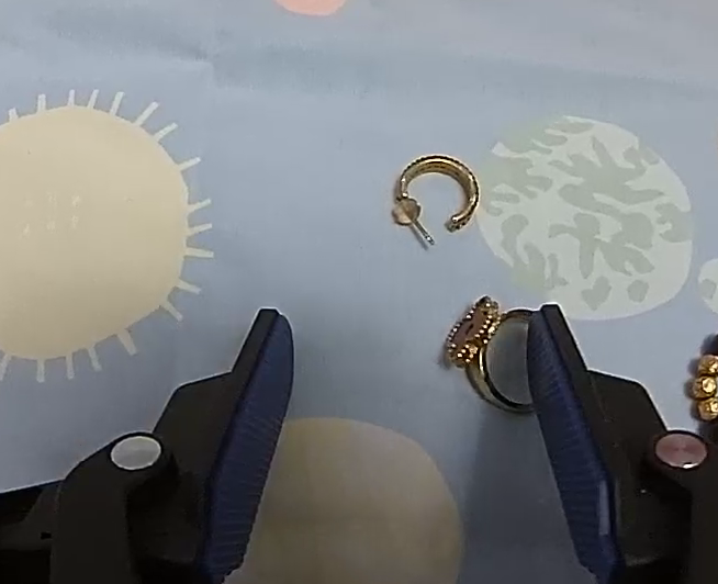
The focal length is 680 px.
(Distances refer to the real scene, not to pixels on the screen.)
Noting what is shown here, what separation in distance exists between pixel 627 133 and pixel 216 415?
0.378ft

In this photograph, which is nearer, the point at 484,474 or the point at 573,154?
the point at 484,474

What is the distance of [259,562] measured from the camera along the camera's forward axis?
0.118 metres

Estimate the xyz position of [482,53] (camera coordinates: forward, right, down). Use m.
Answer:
(0.156, 0.030, -0.058)

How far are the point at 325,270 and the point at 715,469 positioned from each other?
0.280ft

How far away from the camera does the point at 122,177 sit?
0.468 feet

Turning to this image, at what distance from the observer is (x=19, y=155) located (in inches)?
5.65

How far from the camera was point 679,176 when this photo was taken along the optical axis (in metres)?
0.147

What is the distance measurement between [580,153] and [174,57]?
100 millimetres

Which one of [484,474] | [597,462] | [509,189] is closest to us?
[597,462]

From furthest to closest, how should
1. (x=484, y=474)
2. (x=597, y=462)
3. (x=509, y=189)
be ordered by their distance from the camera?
(x=509, y=189), (x=484, y=474), (x=597, y=462)

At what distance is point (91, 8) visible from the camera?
158 mm

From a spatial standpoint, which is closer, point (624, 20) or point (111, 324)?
point (111, 324)

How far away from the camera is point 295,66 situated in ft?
0.503

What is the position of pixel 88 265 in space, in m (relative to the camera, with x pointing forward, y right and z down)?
(0.136, -0.057, -0.004)

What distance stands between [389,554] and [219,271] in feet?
0.213

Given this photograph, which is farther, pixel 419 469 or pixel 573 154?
pixel 573 154

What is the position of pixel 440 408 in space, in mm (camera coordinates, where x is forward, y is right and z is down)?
(129, 15, 23)

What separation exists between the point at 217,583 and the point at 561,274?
0.095 meters

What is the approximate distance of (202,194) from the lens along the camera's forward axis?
0.466 ft

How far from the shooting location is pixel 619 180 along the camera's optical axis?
146 mm

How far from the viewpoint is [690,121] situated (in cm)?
15.2

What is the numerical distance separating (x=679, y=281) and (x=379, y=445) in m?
0.074
